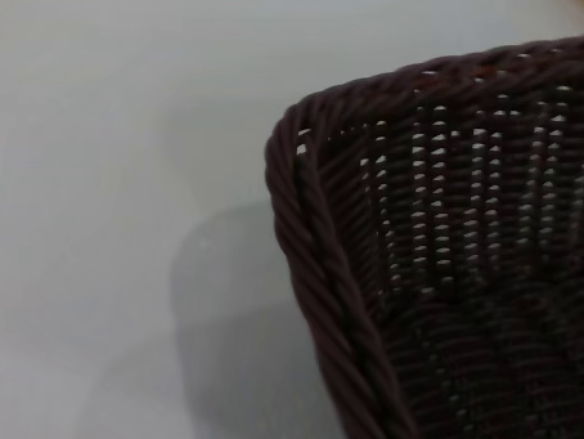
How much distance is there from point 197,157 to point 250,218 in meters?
0.044

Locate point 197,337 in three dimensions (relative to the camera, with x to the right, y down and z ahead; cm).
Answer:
(-4.0, 5.0, 32.9)

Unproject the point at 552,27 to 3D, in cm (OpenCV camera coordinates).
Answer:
(14.5, -10.7, 44.4)

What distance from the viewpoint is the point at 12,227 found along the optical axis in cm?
35.5

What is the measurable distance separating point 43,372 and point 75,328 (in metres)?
0.022

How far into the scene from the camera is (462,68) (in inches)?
12.14

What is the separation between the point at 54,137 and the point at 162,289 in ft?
0.338

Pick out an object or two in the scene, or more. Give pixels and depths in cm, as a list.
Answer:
- black basket (497, 286): 35.4 cm
- table (46, 142): 38.1 cm

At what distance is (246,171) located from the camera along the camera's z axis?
0.375m

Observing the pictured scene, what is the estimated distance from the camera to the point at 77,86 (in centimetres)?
40.1

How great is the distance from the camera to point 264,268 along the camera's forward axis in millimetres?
347

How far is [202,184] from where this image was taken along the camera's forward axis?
370 millimetres

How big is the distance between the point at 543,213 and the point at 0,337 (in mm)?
239

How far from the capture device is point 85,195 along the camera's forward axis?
1.198 ft

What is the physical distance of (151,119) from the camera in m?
0.391
